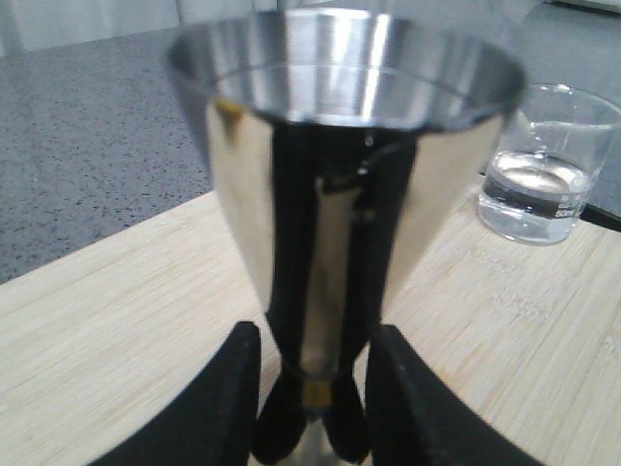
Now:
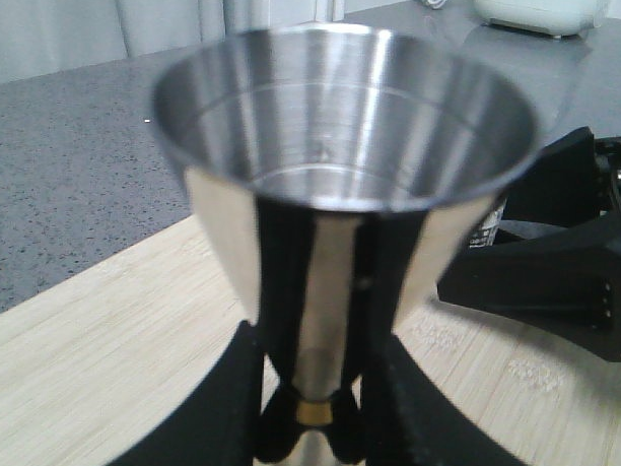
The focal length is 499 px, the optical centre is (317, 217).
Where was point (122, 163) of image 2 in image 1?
[176, 125]
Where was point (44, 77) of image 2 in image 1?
[98, 42]
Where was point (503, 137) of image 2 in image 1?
moved
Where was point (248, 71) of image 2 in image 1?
moved
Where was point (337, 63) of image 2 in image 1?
moved
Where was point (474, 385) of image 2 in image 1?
[567, 360]
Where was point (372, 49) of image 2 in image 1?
moved
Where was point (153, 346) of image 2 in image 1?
[215, 299]
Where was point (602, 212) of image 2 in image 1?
out of view
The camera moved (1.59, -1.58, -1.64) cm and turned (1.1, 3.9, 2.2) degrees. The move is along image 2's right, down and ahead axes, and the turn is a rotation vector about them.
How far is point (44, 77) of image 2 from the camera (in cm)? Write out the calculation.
Same point in image 1: (98, 42)
Lens distortion: small
With the camera's turn undone = (98, 42) rotated by (-1.1, -3.9, -2.2) degrees = (51, 56)
Shift in y = 56 - 77 = -21 px
Pixels from centre = 56 - 217 = -161 px
Depth = (focal length * move down - pixels from centre * move ahead) / shift = (499 * (-1.58) - (-161) * (-1.64)) / (-21) = (-788.42 - 264.04) / (-21) = -1052.46 / (-21) = 50.1 cm
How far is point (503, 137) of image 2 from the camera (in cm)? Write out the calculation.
Same point in image 1: it moved, so can't triangulate
Depth: about 8.2 cm
